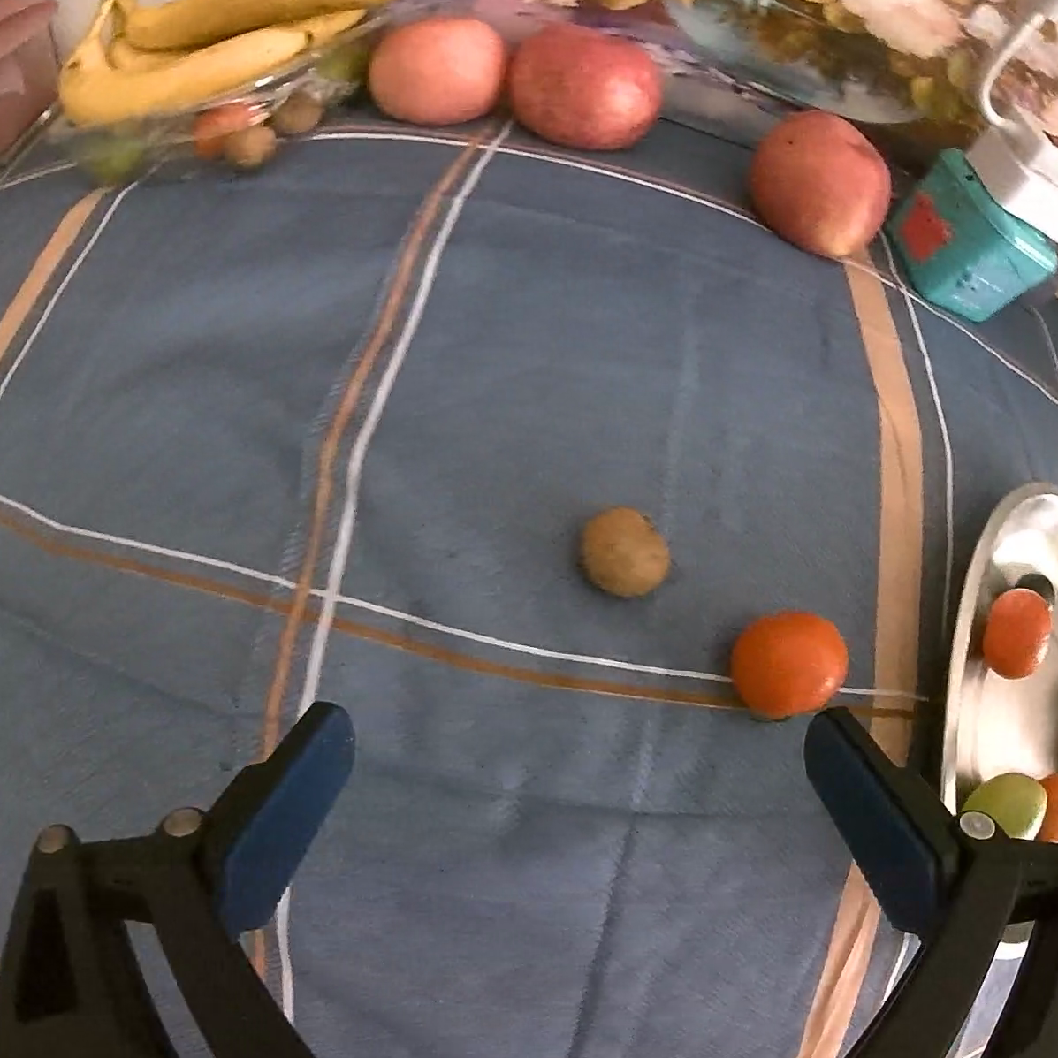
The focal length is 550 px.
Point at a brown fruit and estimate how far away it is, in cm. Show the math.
Position in the image: (621, 549)
Opposite edges: (625, 507), (625, 597)
Apparent size = 597 - 507 = 90 px
Actual size ≈ 2.6 cm
Distance = focal length × actual size / apparent size = 550 × 2.6 / 90 = 15.9 cm
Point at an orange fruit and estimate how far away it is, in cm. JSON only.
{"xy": [788, 660], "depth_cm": 14.7}
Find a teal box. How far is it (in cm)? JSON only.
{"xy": [970, 257], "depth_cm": 21.5}
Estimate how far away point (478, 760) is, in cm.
14.8
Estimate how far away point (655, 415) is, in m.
0.19
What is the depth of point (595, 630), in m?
0.17
